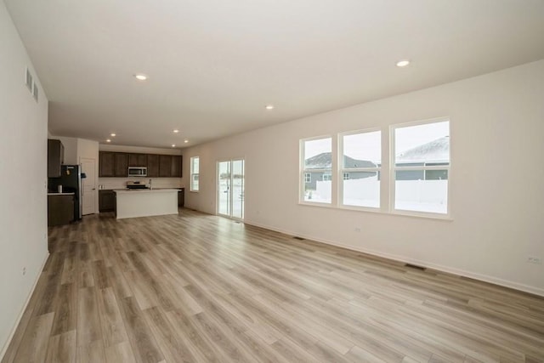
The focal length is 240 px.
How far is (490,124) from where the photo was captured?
3227 millimetres

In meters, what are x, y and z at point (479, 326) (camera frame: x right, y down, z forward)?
(1.95, 1.36, 2.27)

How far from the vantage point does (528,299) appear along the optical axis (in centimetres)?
279

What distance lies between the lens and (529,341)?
2.09m

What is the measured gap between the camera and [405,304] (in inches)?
105

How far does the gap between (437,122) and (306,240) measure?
3278 mm

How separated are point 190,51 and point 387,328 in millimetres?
3423

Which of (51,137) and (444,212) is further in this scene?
(51,137)

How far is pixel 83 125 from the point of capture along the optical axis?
6.29 m

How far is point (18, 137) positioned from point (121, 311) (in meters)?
2.01

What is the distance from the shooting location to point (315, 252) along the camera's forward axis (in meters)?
4.46

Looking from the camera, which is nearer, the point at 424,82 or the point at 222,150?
the point at 424,82

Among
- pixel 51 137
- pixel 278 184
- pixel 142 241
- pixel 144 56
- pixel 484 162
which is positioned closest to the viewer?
pixel 144 56

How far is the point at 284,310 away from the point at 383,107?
3650 millimetres

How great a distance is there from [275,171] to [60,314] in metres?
4.77

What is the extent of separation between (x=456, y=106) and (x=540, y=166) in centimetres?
121

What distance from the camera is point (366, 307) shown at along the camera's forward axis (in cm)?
260

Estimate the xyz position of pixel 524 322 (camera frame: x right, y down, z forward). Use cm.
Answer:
(245, 136, 235)

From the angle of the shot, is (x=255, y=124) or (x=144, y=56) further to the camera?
(x=255, y=124)

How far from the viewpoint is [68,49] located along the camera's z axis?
263cm

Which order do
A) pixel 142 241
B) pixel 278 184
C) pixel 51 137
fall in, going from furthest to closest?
1. pixel 51 137
2. pixel 278 184
3. pixel 142 241

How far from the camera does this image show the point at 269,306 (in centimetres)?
260

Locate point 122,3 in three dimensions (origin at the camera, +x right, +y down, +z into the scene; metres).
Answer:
(-1.19, -1.41, 1.93)
